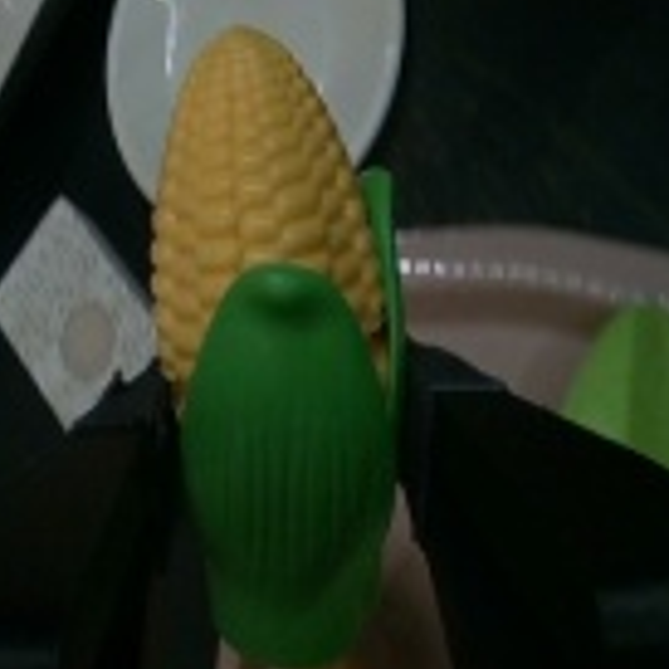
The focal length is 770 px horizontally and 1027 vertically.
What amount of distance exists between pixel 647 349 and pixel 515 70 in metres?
0.077

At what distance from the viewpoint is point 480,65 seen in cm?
23.7

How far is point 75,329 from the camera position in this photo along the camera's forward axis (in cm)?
23.0

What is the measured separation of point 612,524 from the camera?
3.38 inches

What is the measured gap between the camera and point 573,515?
88mm

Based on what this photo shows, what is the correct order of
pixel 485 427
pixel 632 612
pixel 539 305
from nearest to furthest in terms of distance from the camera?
pixel 632 612 → pixel 485 427 → pixel 539 305

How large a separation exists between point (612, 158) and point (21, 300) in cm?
18.2

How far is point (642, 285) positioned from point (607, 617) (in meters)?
0.146

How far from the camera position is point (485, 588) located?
11.8 cm

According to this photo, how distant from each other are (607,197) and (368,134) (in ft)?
0.227

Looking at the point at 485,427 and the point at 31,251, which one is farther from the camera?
the point at 31,251

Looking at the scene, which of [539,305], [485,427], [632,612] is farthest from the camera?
[539,305]

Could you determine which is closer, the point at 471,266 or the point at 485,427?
the point at 485,427

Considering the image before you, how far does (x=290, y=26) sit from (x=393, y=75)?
0.124 ft

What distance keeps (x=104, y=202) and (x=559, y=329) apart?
0.147 m

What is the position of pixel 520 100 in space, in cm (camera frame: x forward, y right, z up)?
(23.3, 5.5, 5.2)

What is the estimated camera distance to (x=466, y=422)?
0.109 m

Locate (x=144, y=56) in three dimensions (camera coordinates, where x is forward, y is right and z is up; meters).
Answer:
(0.254, -0.065, 0.071)

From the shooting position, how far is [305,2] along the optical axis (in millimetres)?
248

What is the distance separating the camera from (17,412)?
9.74 inches

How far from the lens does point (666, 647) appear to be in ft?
0.249

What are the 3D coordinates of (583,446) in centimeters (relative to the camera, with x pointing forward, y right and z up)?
(10.2, 3.1, -1.1)

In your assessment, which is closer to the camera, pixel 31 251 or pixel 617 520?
pixel 617 520
